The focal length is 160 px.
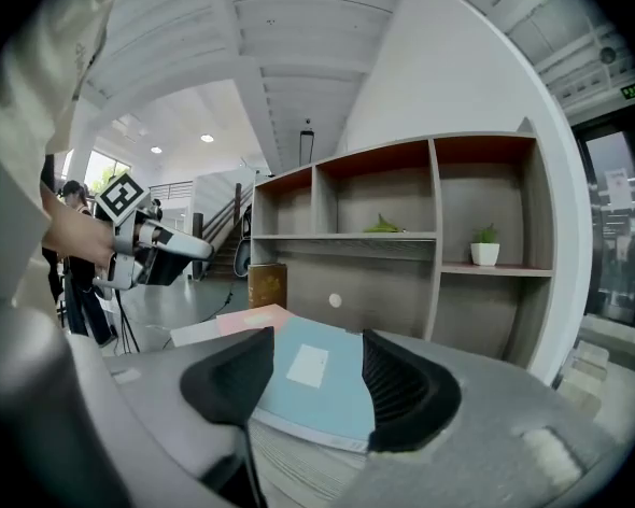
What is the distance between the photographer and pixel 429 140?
25.8 centimetres

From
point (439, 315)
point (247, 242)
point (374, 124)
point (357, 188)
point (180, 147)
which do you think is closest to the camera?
point (439, 315)

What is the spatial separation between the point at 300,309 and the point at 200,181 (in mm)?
3407

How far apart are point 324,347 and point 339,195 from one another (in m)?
0.46

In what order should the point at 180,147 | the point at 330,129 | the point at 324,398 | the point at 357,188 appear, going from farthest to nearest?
the point at 180,147
the point at 330,129
the point at 357,188
the point at 324,398

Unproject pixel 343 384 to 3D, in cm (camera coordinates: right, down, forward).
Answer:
(4.1, 20.6, 21.4)

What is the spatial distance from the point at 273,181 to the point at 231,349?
0.58 meters

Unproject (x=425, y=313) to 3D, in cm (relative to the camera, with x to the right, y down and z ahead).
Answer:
(30.2, 16.8, 39.1)

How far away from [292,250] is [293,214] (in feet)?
0.49

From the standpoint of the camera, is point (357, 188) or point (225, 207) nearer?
point (357, 188)

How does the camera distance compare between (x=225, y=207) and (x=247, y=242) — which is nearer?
(x=247, y=242)

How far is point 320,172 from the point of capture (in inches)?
17.69

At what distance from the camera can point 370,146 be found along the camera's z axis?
335 millimetres

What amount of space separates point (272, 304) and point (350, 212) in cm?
47.1

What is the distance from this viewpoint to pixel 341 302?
0.55 meters

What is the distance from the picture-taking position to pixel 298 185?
1.977 feet

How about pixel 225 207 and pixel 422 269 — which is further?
pixel 225 207

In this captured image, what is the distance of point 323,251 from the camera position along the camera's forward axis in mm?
569

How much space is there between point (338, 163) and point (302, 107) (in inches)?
83.66

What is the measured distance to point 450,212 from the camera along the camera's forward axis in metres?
0.35

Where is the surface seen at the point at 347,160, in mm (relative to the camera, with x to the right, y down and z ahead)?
(80, -251, 398)

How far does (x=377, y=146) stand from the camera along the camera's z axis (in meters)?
0.33

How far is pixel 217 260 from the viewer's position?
125.73 inches
